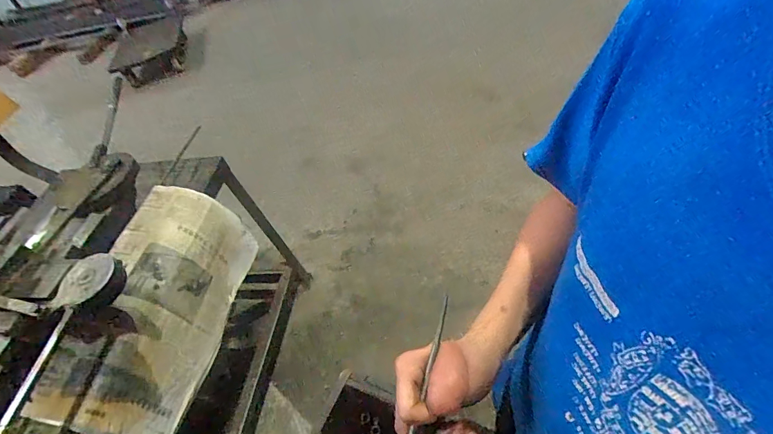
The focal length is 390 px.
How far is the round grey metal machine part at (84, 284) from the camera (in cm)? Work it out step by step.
Endpoints: (60, 281), (126, 281)
Actual span ≈ 11.4 cm
Span in the image = 126 − 60 = 66 px
Distance from the camera = focal length × actual span ÷ span in the image = 390 × 11.4 ÷ 66 = 67.4 cm
